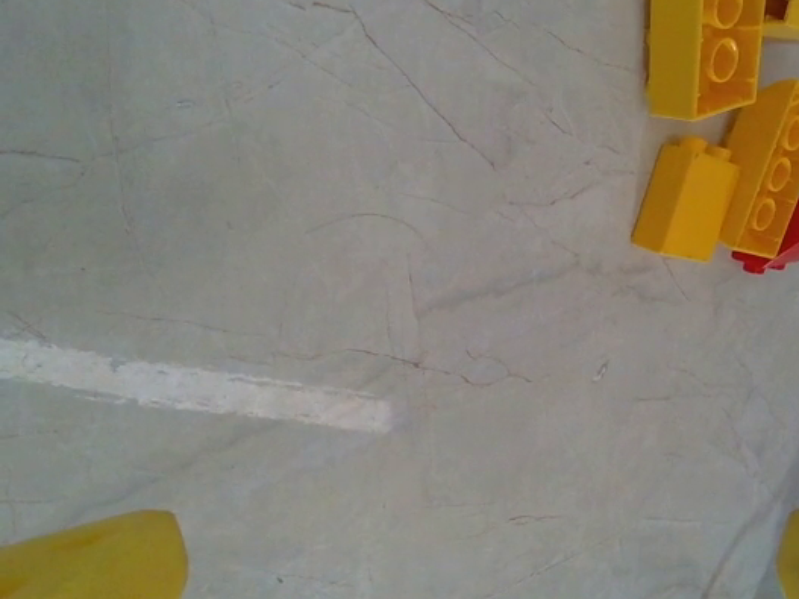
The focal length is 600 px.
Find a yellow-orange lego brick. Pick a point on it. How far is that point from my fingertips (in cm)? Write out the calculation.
Where the fingertips would meet: pixel (481, 541), depth ≈ 9.3 cm
Yellow-orange lego brick: pixel (777, 135), depth ≈ 21.6 cm
Forward = object depth − fingertip depth = 21.6 − 9.3 = 12.3 cm
Right of the fingertips ≈ 10.9 cm
Down from the fingertips ≈ -10.1 cm
Total distance = √(forward² + right² + down²) = √(12.3² + 10.9² + (-10.1)²) = 19.3 cm
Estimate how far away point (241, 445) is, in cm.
17.0
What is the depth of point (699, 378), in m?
0.291
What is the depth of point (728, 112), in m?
0.230
